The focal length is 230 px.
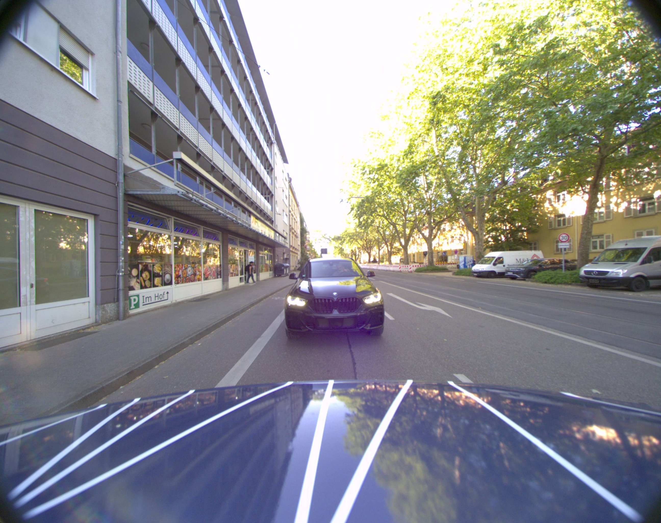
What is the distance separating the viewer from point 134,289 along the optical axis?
6315 millimetres

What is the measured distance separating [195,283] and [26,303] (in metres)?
5.36

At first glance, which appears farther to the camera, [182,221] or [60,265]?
[182,221]

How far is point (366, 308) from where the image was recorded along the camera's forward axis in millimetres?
4275

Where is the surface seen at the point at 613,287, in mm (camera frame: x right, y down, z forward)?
(13501, 1136, 11141)

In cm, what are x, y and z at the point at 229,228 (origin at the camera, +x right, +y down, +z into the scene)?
(-470, -164, 1062)

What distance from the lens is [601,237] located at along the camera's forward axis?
23.5 metres

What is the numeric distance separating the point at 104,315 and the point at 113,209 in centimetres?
245

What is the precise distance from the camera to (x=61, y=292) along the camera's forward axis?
4.60 meters

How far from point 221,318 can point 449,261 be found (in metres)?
45.5

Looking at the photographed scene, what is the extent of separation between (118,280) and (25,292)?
63.2 inches

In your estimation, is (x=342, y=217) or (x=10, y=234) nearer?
(x=10, y=234)

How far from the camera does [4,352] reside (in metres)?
3.72

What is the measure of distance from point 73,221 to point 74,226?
0.48 feet

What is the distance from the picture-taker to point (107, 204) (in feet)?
17.8

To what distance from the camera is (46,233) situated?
4.35m

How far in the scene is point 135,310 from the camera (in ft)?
20.7

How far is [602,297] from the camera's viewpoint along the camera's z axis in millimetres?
9916

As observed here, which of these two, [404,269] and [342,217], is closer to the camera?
[404,269]

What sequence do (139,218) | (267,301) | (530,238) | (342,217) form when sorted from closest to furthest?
(139,218) → (267,301) → (530,238) → (342,217)

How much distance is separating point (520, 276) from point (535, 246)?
60.6ft

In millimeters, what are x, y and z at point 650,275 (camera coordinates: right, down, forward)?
(14762, 510, 10765)

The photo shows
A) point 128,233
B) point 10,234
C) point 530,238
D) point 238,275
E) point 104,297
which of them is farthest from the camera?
point 530,238
